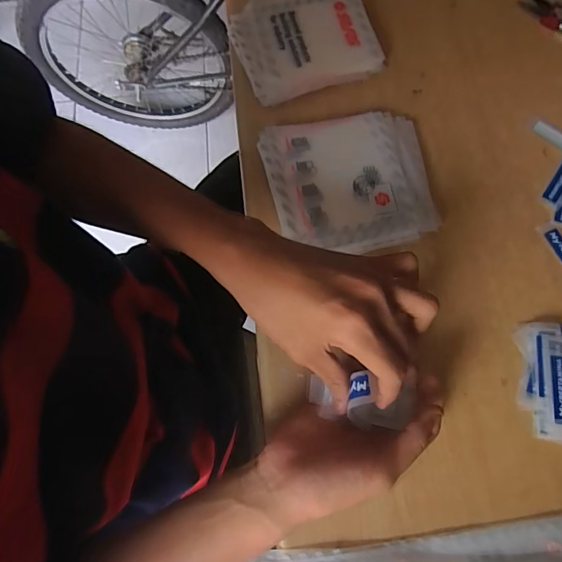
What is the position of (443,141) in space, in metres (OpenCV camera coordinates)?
(0.158, -0.134, 0.396)

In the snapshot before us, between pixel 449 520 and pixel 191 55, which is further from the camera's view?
pixel 191 55

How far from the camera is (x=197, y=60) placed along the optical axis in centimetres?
106.8

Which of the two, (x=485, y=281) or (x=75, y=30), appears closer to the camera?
(x=485, y=281)

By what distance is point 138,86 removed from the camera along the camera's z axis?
1.068 meters

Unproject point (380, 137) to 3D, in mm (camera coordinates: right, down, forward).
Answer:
(93, -131, 381)

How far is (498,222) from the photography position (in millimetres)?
360

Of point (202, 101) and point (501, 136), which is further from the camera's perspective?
point (202, 101)

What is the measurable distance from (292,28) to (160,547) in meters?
0.455

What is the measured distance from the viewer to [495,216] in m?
0.362

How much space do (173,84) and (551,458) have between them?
3.613ft

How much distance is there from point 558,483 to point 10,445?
36.7cm

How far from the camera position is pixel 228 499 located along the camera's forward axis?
262 millimetres

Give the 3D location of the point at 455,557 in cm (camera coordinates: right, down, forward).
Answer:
(12.5, 19.8, 27.7)

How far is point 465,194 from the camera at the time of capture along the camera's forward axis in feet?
1.215

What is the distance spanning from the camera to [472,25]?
444 millimetres

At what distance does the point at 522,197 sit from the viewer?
0.368 metres

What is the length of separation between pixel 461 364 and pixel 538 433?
0.250ft

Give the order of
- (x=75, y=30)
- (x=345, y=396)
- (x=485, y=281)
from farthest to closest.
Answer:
(x=75, y=30) > (x=485, y=281) > (x=345, y=396)

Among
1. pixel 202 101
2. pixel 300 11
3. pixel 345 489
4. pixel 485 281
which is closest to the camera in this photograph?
pixel 345 489

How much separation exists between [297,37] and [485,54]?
197mm

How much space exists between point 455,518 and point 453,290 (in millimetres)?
176

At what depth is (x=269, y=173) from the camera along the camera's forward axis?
1.219ft
